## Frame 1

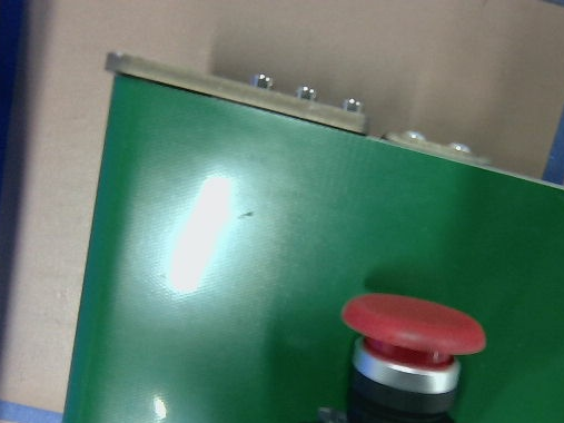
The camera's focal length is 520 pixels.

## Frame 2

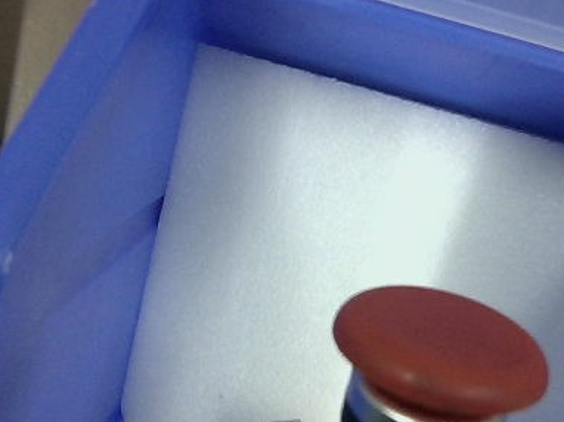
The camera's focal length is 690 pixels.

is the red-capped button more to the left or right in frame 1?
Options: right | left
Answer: right
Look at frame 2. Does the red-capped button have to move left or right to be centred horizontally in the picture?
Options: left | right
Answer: left
